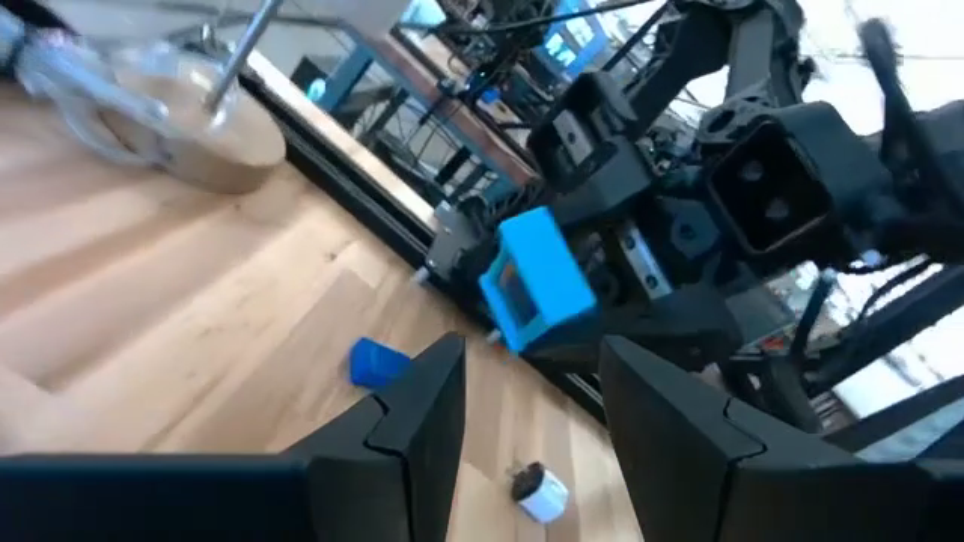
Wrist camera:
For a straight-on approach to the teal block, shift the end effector 0.5 cm to the right and 0.2 cm up.
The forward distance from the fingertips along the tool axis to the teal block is 4.3 cm.
